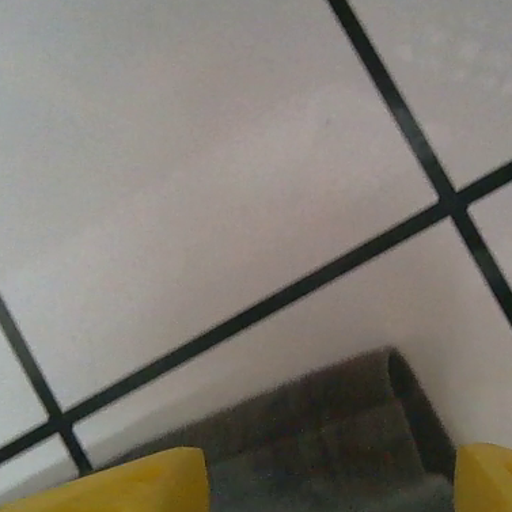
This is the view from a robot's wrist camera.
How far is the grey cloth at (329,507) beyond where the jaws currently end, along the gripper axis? 0.009 meters
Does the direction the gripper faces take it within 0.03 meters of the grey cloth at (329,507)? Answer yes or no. yes
